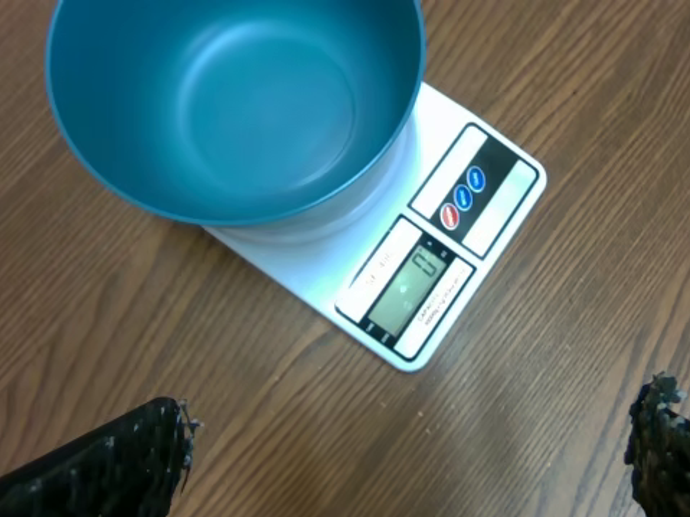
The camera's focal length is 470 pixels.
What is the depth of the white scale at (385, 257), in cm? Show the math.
Actual size ≈ 15.0 cm
Edge pixels: (310, 304), (455, 104)
Apparent size = √((455 − 310)² + (304 − 104)²) = 247 px
Depth = focal length × actual size ÷ apparent size = 470 × 15.0 ÷ 247 = 28.5 cm
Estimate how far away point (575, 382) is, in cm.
28.1
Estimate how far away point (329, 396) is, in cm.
27.6
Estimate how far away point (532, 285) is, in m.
0.29
